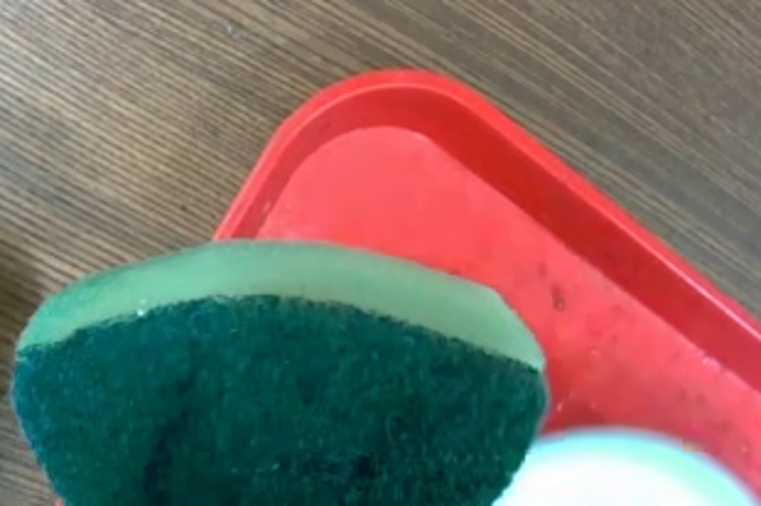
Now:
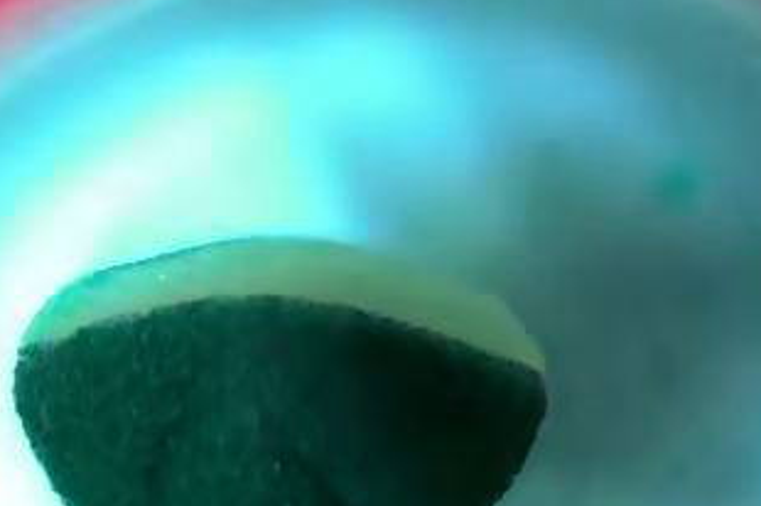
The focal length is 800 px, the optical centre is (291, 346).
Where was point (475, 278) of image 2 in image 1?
[583, 405]
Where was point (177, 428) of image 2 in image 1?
moved
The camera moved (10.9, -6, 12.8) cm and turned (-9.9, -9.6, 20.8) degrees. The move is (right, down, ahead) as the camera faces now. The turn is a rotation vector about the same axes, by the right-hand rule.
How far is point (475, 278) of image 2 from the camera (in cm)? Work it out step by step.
Same point in image 1: (583, 405)
Lens distortion: small
With the camera's turn undone = (583, 405) rotated by (9.9, 9.6, -20.8) degrees = (725, 124)
Shift in x = 725 - 475 = 250 px
Pixels from centre = 725 - 291 = 434 px
Depth = (focal length * move right - pixels from centre * move ahead) / shift = (800 * 10.9 - 434 * 12.8) / 250 = (8720 - 5555.2) / 250 = 3164.8 / 250 = 12.7 cm
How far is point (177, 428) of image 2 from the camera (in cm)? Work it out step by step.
Same point in image 1: it moved, so can't triangulate
Depth by eye: about 8.2 cm
